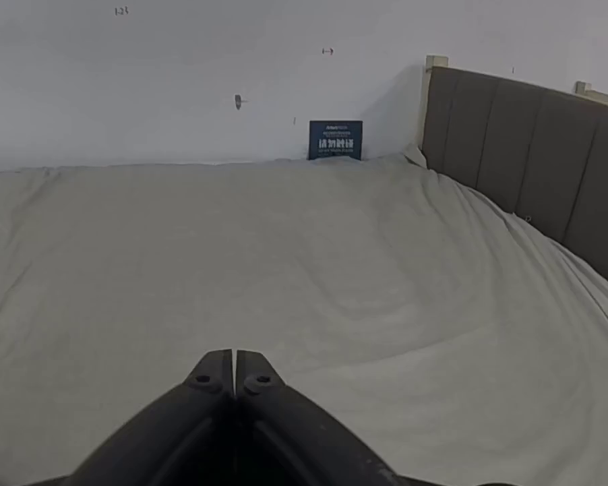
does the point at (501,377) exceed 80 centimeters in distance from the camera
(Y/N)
N.
